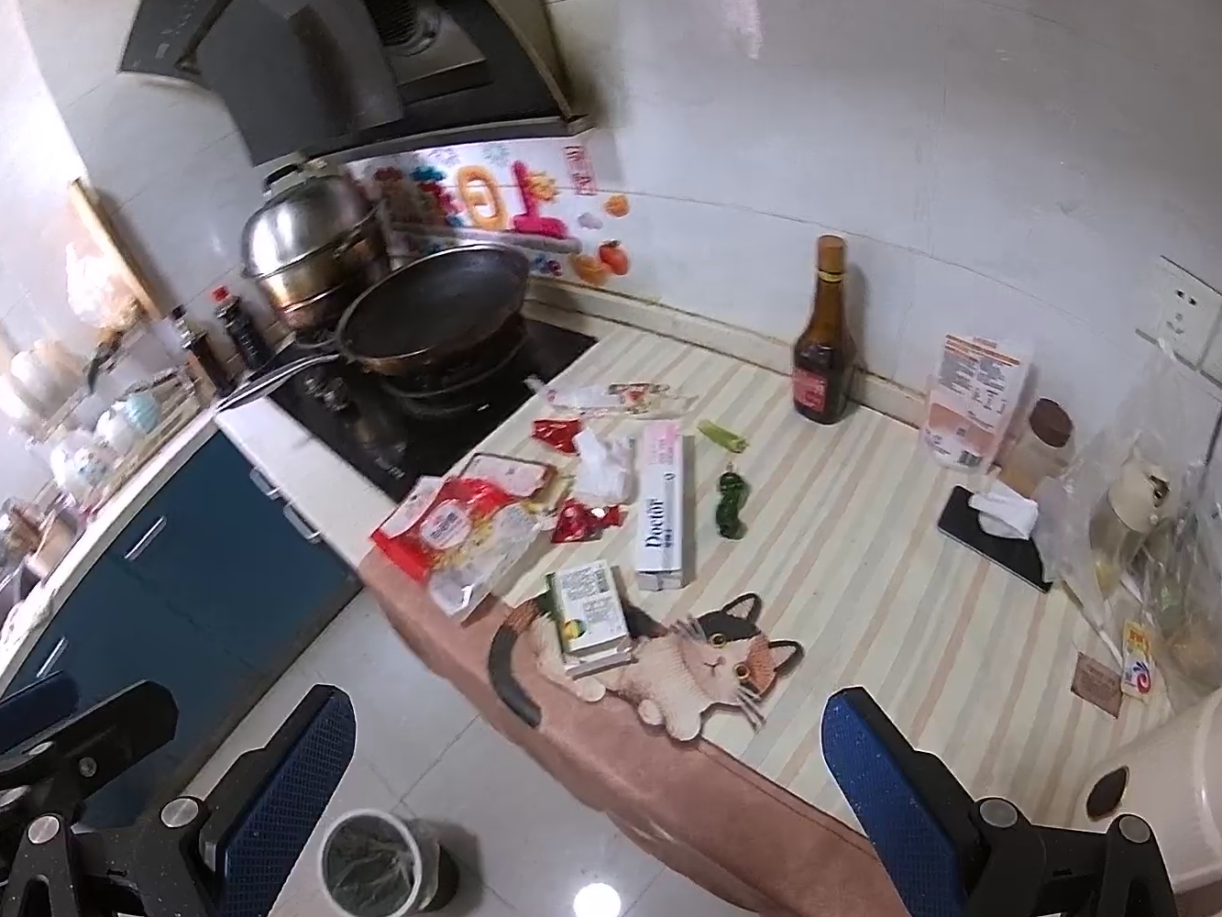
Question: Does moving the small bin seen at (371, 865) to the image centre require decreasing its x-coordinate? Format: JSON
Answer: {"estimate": "no"}

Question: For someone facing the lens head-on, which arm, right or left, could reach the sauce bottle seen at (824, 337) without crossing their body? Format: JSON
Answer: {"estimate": "left"}

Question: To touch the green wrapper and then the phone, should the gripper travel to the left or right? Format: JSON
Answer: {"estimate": "right"}

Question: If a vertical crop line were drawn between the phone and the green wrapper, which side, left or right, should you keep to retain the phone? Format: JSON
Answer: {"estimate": "right"}

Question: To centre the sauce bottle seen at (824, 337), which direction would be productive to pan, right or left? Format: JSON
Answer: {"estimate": "right"}

